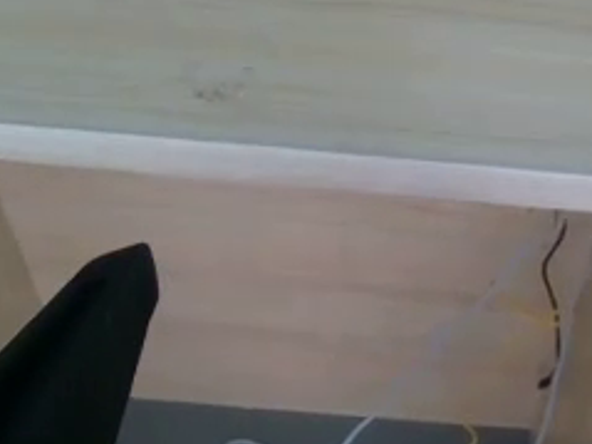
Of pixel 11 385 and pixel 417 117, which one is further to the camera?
pixel 417 117

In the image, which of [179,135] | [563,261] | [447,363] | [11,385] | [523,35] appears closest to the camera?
[11,385]

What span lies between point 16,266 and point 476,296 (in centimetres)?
58.4

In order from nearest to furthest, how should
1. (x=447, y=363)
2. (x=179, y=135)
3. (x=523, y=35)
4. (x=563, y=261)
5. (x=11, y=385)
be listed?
(x=11, y=385)
(x=179, y=135)
(x=523, y=35)
(x=563, y=261)
(x=447, y=363)

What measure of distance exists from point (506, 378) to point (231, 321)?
0.401m

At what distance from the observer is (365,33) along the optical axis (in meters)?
0.384

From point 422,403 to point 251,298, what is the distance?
1.066 feet

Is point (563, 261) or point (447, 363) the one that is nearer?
point (563, 261)

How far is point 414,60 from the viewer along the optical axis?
36.8 cm

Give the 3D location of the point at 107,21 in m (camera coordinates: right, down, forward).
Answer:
(-0.082, -0.089, 0.396)

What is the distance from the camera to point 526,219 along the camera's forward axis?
3.073 ft

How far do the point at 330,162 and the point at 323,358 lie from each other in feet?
2.907

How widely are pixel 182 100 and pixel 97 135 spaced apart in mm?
37

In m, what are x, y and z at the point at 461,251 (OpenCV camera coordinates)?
(0.209, 0.037, 0.987)

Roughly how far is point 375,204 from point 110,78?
0.625 m

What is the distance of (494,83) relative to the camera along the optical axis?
1.165 ft

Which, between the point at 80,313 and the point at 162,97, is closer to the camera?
the point at 80,313

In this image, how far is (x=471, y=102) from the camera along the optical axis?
34.5 centimetres

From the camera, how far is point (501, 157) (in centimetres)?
31.9

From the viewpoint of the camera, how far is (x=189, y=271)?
1.086 m

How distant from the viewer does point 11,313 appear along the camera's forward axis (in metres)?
1.090

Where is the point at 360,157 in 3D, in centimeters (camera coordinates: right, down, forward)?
(2.7, -2.4, 32.2)

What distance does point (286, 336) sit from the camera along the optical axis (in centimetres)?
115.7
